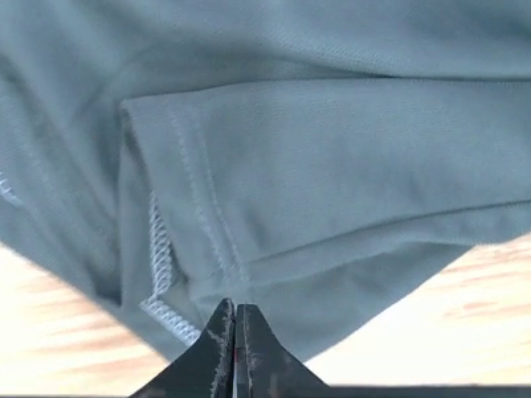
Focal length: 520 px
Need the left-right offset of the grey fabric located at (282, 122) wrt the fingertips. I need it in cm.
1.6 cm to the right
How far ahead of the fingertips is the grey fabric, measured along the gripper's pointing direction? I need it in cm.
8.3 cm
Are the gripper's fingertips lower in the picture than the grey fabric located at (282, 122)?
yes
